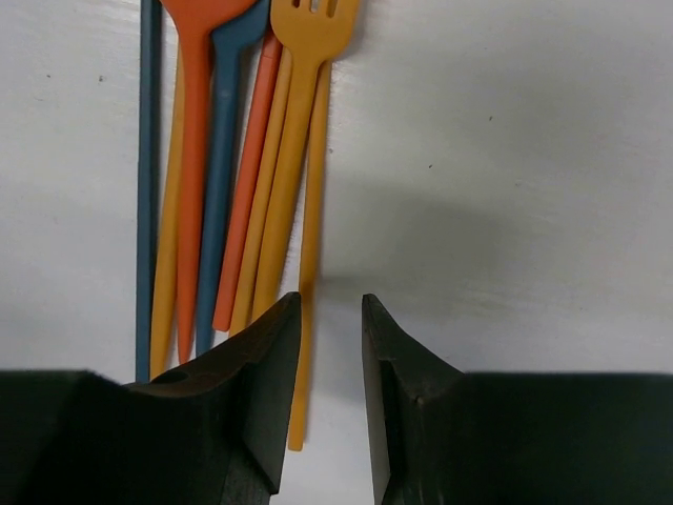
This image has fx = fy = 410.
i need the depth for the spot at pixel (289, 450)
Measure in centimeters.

It's about 19 centimeters away.

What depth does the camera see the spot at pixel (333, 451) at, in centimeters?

The depth is 19 centimeters.

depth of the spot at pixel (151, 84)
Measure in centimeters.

It's roughly 13 centimeters from the lens.

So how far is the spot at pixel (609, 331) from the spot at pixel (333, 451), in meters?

Straight line: 0.13 meters.

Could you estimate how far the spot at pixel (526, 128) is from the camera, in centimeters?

Close to 13 centimeters.

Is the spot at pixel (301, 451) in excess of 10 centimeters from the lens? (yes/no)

yes

